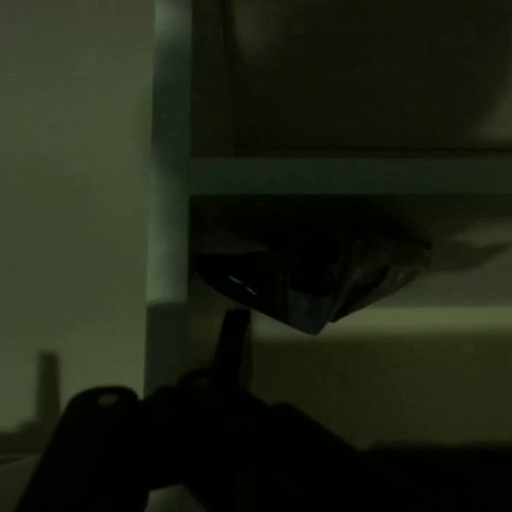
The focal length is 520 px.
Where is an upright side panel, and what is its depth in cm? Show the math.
Location: (168, 213)
Endpoints: (149, 196), (189, 197)
Size in the image = sqrt((189 - 149)**2 + (197 - 196)**2) = 40 px
True size ~ 1.3 cm
Depth = focal length * true size / size in the image = 520 * 1.3 / 40 = 16.9 cm
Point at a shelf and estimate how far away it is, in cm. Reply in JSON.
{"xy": [477, 176], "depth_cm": 17.8}
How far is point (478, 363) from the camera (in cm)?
55.1
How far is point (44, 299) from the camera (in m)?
0.551
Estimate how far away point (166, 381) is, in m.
0.162
